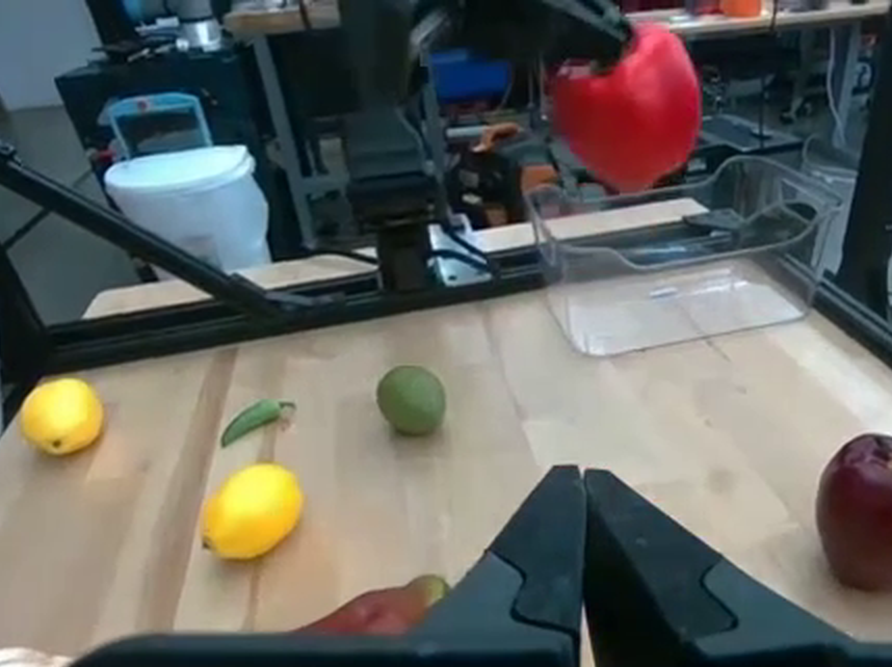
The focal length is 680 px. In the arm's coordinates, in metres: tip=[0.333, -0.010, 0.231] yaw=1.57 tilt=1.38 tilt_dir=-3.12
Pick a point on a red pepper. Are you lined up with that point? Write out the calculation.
Red pepper: pixel (624, 111)
Going straight down, the gripper lands: below the picture
Gap right in the picture ≈ 0.042 m
Gap up in the picture ≈ 0.289 m
Picture right, in the arm's axes = (cos(yaw), sin(yaw)) = (cos(1.57), sin(1.57)) = (0.001, 1.000)
Picture up, in the arm's axes = (-sin(yaw), cos(yaw)) = (-1.000, 0.001)
Move = gap right * picture right + gap up * picture up = 0.042 * (0.001, 1.000) + 0.289 * (-1.000, 0.001) = (-0.289, 0.042) m
New position = tip + move = (0.333, -0.010) + (-0.289, 0.042) = (0.044, 0.032) m
Length of the move = sqrt((-0.289)^2 + 0.042^2) = 0.292 m
Lined up (within 0.02 m)? 0.292 >= 0.02, so no
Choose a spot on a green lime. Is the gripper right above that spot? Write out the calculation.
Green lime: pixel (410, 393)
Going straight down, the gripper lands: below the picture
Gap right in the picture ≈ -0.121 m
Gap up in the picture ≈ 0.336 m
Picture right, in the arm's axes = (cos(yaw), sin(yaw)) = (cos(1.57), sin(1.57)) = (0.001, 1.000)
Picture up, in the arm's axes = (-sin(yaw), cos(yaw)) = (-1.000, 0.001)
Move = gap right * picture right + gap up * picture up = -0.121 * (0.001, 1.000) + 0.336 * (-1.000, 0.001) = (-0.336, -0.121) m
New position = tip + move = (0.333, -0.010) + (-0.336, -0.121) = (-0.003, -0.131) m
Length of the move = sqrt((-0.336)^2 + (-0.121)^2) = 0.357 m
Lined up (within 0.02 m)? 0.357 >= 0.02, so no
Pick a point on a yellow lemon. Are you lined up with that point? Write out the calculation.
Yellow lemon: pixel (254, 508)
Going straight down, the gripper lands: below the picture
Gap right in the picture ≈ -0.198 m
Gap up in the picture ≈ 0.220 m
Picture right, in the arm's axes = (cos(yaw), sin(yaw)) = (cos(1.57), sin(1.57)) = (0.001, 1.000)
Picture up, in the arm's axes = (-sin(yaw), cos(yaw)) = (-1.000, 0.001)
Move = gap right * picture right + gap up * picture up = -0.198 * (0.001, 1.000) + 0.220 * (-1.000, 0.001) = (-0.220, -0.198) m
New position = tip + move = (0.333, -0.010) + (-0.220, -0.198) = (0.113, -0.208) m
Length of the move = sqrt((-0.220)^2 + (-0.198)^2) = 0.296 m
Lined up (within 0.02 m)? 0.296 >= 0.02, so no
